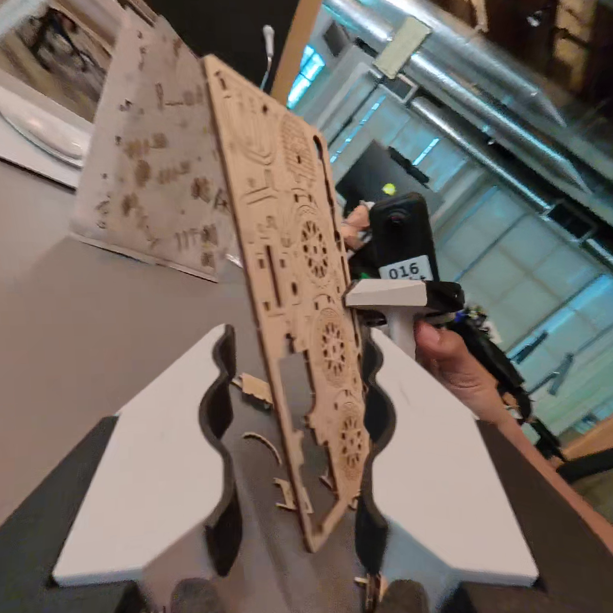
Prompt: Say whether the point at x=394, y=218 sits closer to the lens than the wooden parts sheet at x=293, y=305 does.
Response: No

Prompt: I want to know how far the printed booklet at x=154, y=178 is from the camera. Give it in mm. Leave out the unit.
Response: 361

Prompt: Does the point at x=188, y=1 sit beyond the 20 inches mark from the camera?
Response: No

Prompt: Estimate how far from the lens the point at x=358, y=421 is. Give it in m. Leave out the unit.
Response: 0.191

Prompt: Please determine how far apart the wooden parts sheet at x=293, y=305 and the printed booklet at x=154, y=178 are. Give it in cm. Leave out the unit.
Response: 25.3

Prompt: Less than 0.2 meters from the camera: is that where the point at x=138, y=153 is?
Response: No

